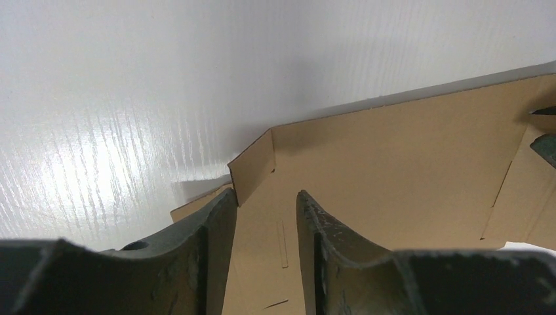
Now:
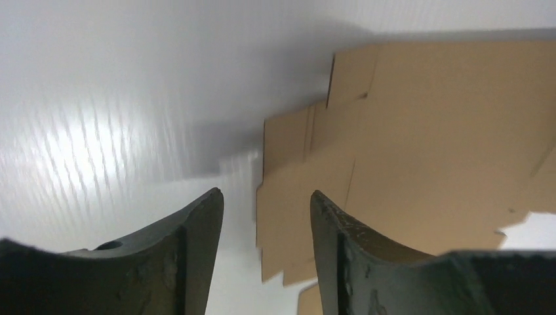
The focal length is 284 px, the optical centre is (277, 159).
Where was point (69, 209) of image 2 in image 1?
hidden
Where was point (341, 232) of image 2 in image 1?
on the gripper
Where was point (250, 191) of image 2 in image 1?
hidden
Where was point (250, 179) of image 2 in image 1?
hidden
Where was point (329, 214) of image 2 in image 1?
on the gripper
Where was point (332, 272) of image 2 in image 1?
on the gripper
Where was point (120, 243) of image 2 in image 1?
on the gripper
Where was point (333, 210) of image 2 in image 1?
on the gripper
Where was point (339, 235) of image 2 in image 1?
on the gripper
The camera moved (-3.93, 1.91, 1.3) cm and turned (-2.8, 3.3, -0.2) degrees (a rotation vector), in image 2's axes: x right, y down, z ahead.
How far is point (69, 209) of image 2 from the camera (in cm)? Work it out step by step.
Same point in image 1: hidden, so can't triangulate
Depth by eye ≈ 14.1 cm
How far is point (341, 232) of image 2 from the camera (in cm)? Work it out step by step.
Same point in image 1: it moves with the camera, so can't triangulate
Depth by eye ≈ 8.7 cm
